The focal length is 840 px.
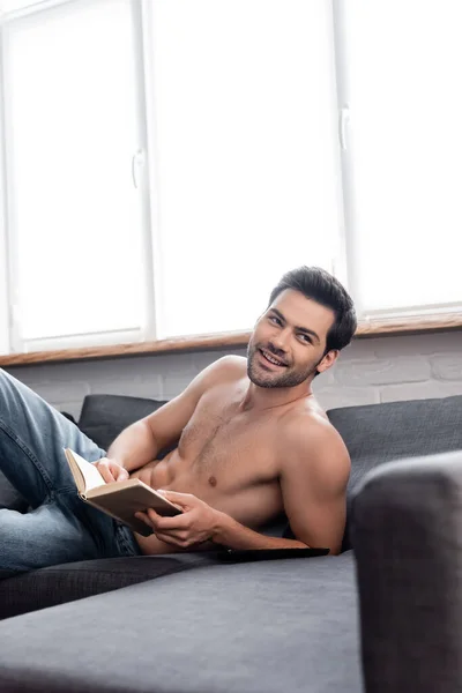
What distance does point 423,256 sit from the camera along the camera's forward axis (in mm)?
2475

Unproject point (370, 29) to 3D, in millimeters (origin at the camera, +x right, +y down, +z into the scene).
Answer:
(429, -977, 2604)

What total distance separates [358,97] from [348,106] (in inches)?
1.8

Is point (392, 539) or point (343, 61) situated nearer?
point (392, 539)

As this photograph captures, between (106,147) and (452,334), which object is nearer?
(452,334)

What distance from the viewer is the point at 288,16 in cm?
277

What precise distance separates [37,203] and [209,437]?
5.42 feet

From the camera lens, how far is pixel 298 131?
2725 mm

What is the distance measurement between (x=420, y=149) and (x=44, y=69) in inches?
62.8

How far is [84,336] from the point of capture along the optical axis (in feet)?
10.1

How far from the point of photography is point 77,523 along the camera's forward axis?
6.18 feet

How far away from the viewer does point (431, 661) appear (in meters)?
0.61

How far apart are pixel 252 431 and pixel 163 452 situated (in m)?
0.40

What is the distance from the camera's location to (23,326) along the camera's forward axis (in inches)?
128

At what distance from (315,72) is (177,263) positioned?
30.7 inches

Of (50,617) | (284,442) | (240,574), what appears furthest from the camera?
(284,442)

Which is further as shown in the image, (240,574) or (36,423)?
(36,423)

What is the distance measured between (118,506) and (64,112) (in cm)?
210

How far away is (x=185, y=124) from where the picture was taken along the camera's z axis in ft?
9.68

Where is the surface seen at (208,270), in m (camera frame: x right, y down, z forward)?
(-0.08, -0.26, 2.86)

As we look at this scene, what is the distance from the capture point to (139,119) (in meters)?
3.00

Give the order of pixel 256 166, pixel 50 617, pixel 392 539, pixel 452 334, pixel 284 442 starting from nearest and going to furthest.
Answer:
pixel 392 539
pixel 50 617
pixel 284 442
pixel 452 334
pixel 256 166

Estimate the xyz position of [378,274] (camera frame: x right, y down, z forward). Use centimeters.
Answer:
(44, -22, 254)
